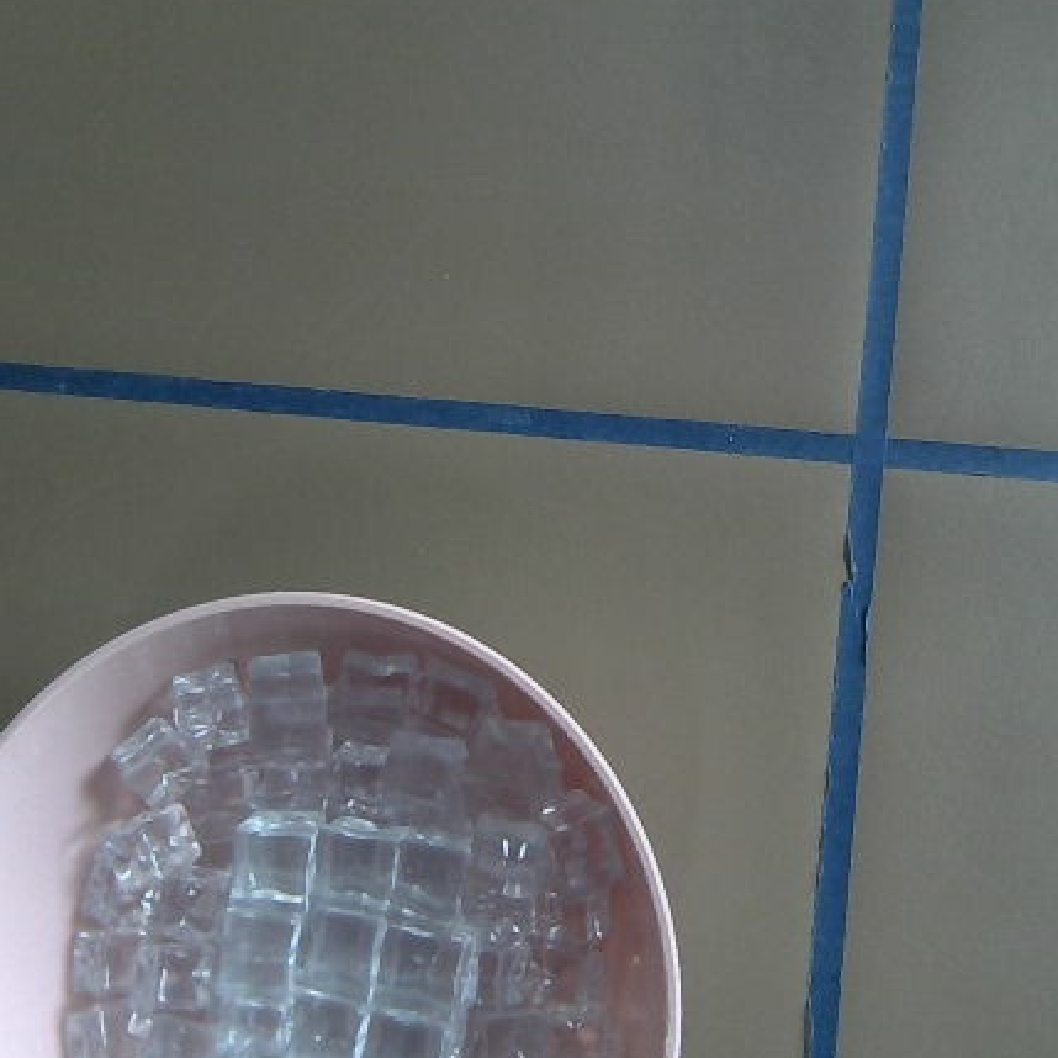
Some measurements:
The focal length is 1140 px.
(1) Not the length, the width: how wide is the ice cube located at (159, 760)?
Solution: 23 millimetres
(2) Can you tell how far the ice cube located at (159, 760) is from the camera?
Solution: 343 millimetres
